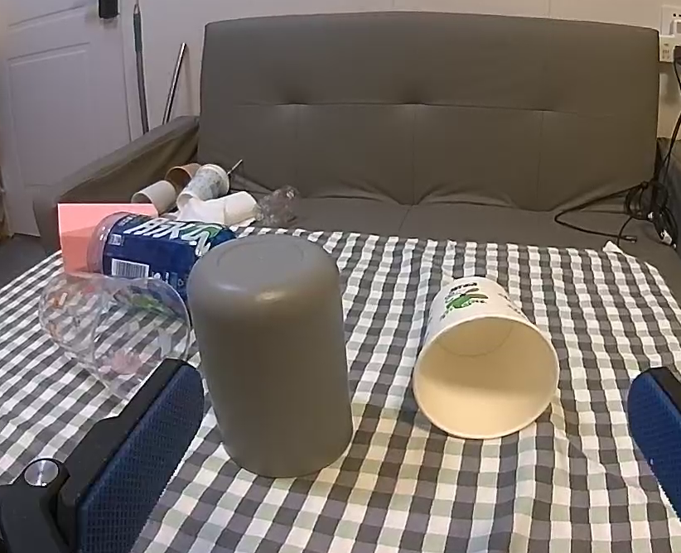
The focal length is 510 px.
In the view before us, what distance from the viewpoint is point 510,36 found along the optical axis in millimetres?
1033

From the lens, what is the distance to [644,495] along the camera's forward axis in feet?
0.648

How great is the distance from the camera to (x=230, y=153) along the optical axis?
1300mm

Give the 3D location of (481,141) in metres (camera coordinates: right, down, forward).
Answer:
(0.323, -0.309, 1.117)

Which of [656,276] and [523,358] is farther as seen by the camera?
[656,276]

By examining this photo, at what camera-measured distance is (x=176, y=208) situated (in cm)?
116.2

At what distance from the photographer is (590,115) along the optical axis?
1028mm

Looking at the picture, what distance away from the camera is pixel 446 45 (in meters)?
1.082

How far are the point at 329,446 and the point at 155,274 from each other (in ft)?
0.605

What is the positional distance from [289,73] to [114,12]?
0.702 metres

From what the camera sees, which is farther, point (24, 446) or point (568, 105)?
point (568, 105)

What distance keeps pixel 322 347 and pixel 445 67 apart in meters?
1.047

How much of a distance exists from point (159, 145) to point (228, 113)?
203mm

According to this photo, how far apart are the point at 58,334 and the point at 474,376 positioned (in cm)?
25.0

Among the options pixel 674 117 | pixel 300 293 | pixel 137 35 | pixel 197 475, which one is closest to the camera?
pixel 300 293

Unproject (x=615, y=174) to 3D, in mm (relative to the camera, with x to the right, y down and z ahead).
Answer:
(633, -230, 1044)

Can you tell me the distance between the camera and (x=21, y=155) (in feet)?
5.668

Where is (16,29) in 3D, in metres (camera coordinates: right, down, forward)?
(-1.293, -0.876, 1.503)

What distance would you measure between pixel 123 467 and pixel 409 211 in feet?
3.554

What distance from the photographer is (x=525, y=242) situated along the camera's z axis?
95.0 cm

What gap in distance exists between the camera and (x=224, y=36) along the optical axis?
4.035ft

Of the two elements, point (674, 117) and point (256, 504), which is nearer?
point (256, 504)

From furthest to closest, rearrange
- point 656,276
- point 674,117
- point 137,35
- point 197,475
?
point 137,35, point 674,117, point 656,276, point 197,475
